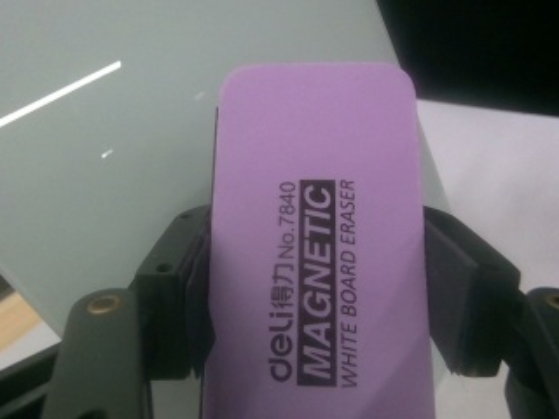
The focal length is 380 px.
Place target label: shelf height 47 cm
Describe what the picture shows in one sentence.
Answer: A purple Deli magnetic whiteboard eraser is held between the dark fingers of a gripper, above pale surfaces.
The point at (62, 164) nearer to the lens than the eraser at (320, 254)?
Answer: no
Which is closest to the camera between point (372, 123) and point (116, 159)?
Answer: point (372, 123)
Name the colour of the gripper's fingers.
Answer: Dark grey or black
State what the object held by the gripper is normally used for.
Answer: Wiping whiteboards clean
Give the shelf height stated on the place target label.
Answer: 47 cm
